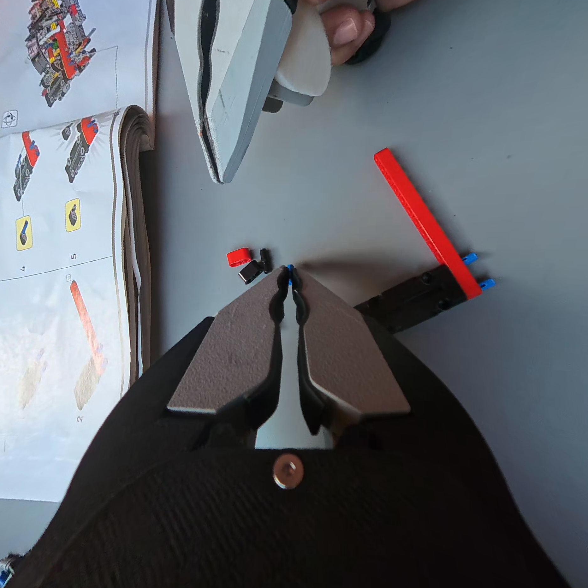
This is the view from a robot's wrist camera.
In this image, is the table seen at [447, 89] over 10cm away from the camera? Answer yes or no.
Yes.
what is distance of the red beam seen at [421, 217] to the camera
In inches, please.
About 5.8in from the camera.
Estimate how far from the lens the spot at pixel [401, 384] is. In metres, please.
Looks like 0.072m.
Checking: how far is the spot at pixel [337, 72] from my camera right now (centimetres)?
The spot at pixel [337, 72] sits about 17.9cm away.
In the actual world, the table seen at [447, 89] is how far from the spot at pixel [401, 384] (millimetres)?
Somewhere around 192mm.
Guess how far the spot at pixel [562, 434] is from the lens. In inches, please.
Its depth is about 5.0in.
